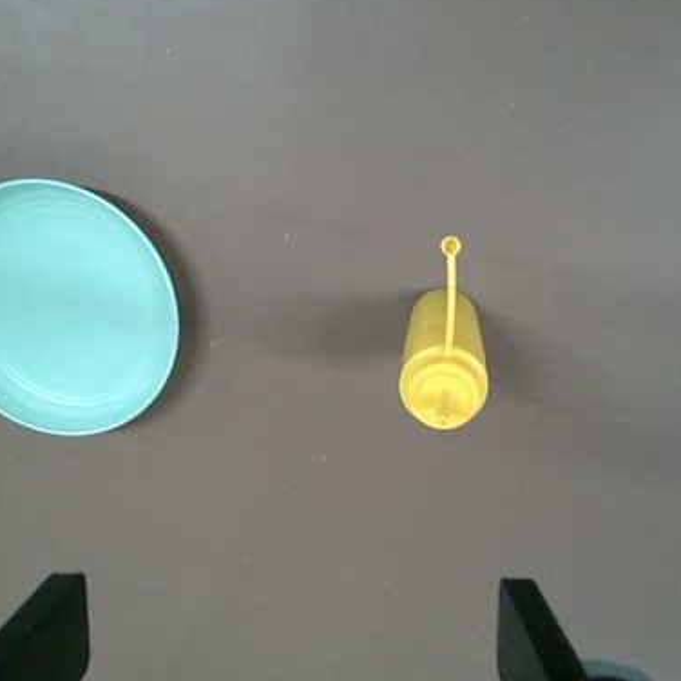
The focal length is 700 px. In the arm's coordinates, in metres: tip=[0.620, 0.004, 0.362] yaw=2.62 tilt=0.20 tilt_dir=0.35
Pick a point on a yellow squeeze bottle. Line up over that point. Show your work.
Yellow squeeze bottle: at (442, 370)
Where the gripper would land: (389, 289)
Offset right in the picture ≈ 0.036 m
Offset up in the picture ≈ -0.011 m
Picture right, in the arm's axes = (cos(yaw), sin(yaw)) = (cos(2.62), sin(2.62)) = (-0.867, 0.498)
Picture up, in the arm's axes = (-sin(yaw), cos(yaw)) = (-0.498, -0.867)
Move = offset right × picture right + offset up × picture up = 0.036 × (-0.867, 0.498) + (-0.011) × (-0.498, -0.867) = (-0.026, 0.027) m
New position = tip + move = (0.620, 0.004) + (-0.026, 0.027) = (0.594, 0.031) m
Length of the move = √((-0.026)² + 0.027²) = 0.037 m
Lined up to begin with (within 0.02 m)? 0.037 ≥ 0.02, so no
